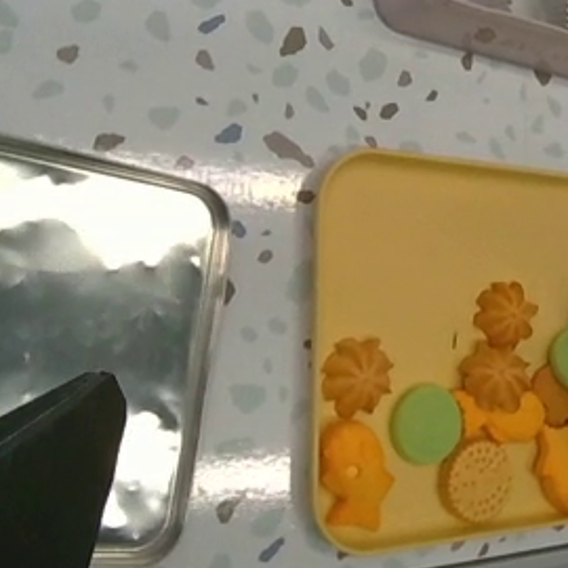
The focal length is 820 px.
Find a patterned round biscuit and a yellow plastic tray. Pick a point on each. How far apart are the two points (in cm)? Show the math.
Patterned round biscuit: pixel (478, 472), depth ≈ 47.7 cm
Yellow plastic tray: pixel (417, 230), depth ≈ 47.8 cm
Difference across the image ≈ 14.5 cm
Depth difference = 47.8 - 47.7 = 0.1 cm
Straight-line distance = sqrt(difference across the image^2 + depth difference^2) = sqrt(14.5^2 + 0.1^2) = 14.5 cm
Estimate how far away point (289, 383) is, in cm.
43.5
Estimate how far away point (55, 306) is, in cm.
37.6
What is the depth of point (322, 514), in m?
0.43
